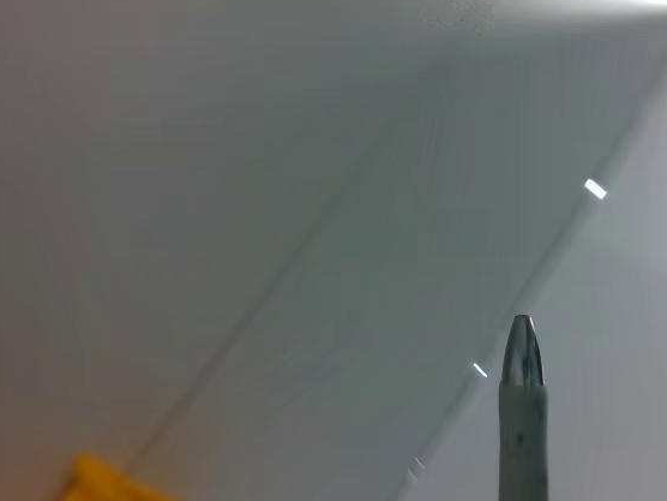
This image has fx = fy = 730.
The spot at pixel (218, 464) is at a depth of 0.60 m.
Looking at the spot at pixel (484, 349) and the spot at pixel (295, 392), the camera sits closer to the spot at pixel (295, 392).
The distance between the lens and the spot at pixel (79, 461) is 0.49 m.
